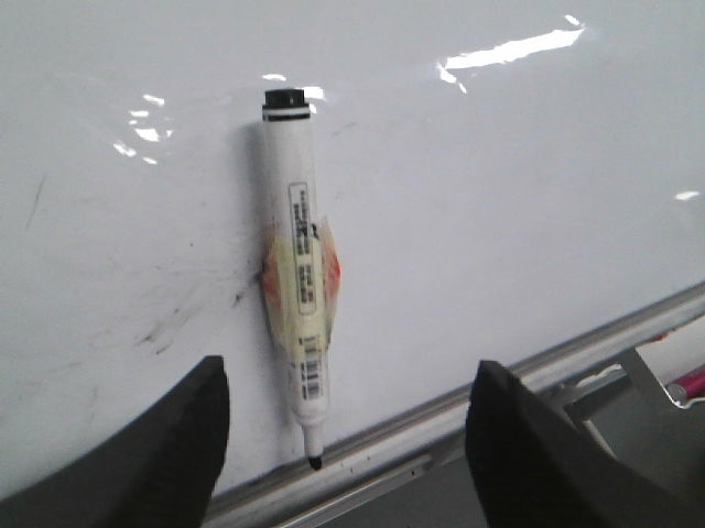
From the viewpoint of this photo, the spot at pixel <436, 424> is 0.251 m away.
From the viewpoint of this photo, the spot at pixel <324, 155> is 0.203 m away.
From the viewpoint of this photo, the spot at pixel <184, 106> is 0.177 m away.
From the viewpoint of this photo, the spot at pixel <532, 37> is 0.231 m away.
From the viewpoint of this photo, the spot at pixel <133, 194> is 0.177 m away.
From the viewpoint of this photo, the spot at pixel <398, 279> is 0.230 m away.
